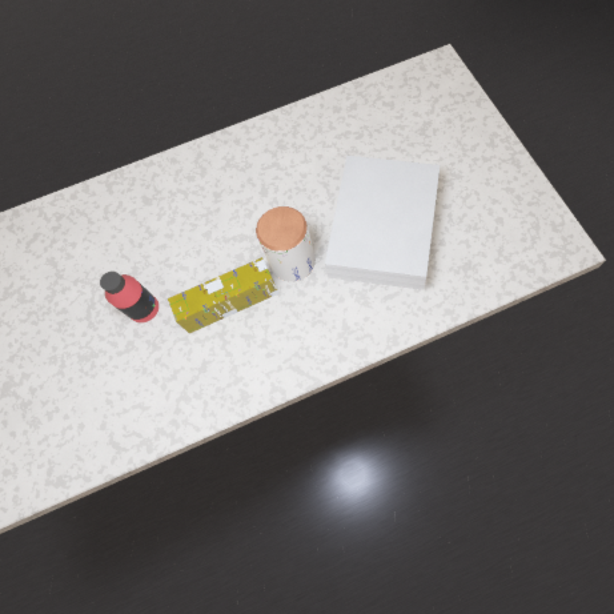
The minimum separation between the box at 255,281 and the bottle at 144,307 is 3.7 cm.
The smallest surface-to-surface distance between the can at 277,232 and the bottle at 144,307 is 18.8 cm.
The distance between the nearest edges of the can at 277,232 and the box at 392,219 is 2.4 cm.
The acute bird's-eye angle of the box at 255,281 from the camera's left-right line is 24°.
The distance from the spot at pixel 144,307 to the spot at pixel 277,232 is 23.9 cm.
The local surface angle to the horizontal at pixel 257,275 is 0°.
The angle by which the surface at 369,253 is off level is 0°.
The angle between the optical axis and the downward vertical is 23°.
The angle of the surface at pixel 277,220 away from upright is 90°.
